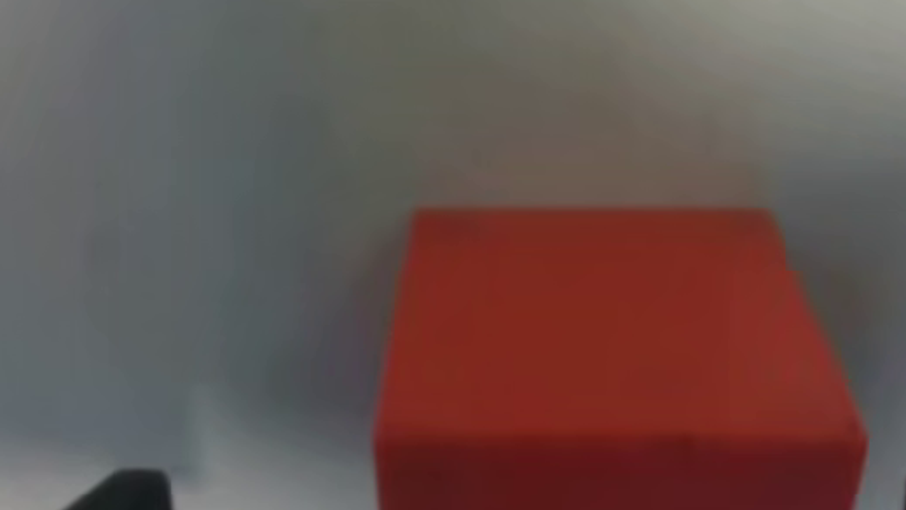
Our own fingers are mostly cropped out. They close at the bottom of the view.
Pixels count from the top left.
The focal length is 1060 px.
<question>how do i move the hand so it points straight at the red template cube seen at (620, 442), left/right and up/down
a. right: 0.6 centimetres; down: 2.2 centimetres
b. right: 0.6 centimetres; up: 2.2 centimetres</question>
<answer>b</answer>
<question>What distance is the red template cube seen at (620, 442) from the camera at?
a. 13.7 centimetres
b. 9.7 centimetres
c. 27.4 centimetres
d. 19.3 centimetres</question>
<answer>b</answer>
